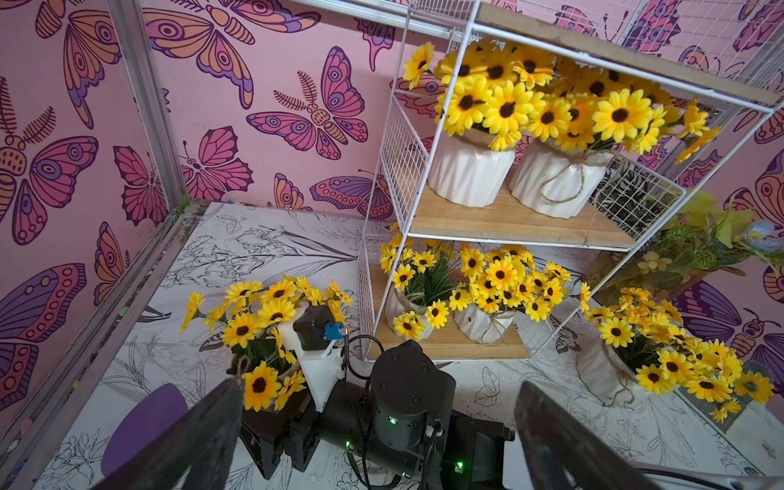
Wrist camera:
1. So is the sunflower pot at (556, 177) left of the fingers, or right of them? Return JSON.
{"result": "right"}
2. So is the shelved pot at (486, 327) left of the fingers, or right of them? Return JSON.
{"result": "right"}
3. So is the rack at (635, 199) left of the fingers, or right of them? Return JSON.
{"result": "right"}
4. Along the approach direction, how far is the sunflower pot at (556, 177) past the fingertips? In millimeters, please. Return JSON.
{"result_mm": 254}
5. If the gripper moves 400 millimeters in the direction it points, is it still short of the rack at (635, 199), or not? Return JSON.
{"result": false}
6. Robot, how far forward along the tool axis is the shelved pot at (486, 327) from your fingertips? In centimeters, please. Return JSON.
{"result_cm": 28.1}
